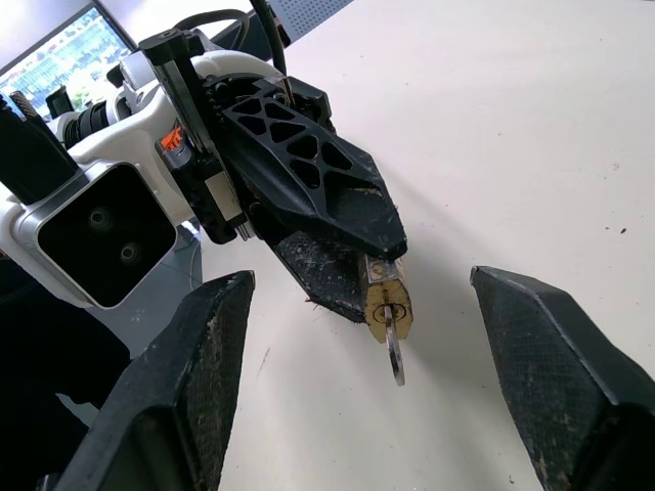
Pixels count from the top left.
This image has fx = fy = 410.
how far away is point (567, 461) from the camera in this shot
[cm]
Along the camera's viewing axis, point (567, 461) is 6.2 centimeters out.

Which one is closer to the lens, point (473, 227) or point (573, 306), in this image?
Of point (473, 227) and point (573, 306), nearest the camera position is point (573, 306).

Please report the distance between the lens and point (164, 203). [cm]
As far as I can tell, point (164, 203) is 16.6 centimeters from the camera.

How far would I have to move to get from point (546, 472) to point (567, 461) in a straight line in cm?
A string stretched from point (546, 472) to point (567, 461) would measure 0.8 centimeters.

